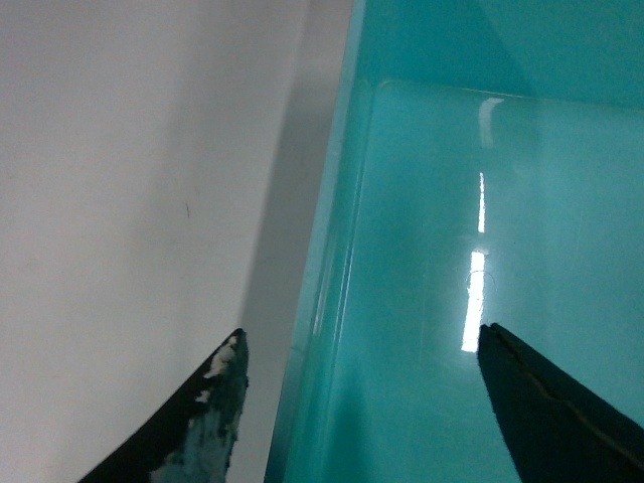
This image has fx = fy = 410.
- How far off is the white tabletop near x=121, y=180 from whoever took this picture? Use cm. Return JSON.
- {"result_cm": 21}
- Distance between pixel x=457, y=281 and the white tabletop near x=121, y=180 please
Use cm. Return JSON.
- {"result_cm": 18}
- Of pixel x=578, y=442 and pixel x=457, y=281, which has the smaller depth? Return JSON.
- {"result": "pixel x=578, y=442"}
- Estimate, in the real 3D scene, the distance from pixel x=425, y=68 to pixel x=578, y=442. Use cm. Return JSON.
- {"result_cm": 20}
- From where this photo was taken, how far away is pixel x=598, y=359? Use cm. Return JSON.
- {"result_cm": 18}
